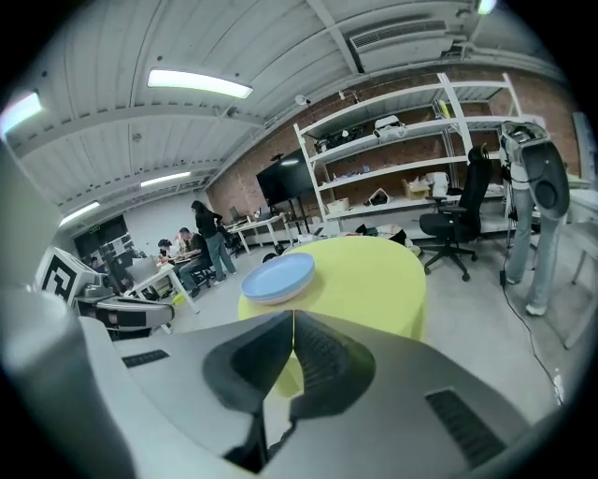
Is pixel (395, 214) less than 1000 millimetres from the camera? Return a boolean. False
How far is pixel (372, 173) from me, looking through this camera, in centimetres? 144.5 centimetres.
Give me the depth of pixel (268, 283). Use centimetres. 46.4 centimetres.
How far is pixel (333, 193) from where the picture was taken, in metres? 2.387 metres.
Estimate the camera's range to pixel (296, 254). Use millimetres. 537 millimetres.
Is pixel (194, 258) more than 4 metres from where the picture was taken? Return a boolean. False
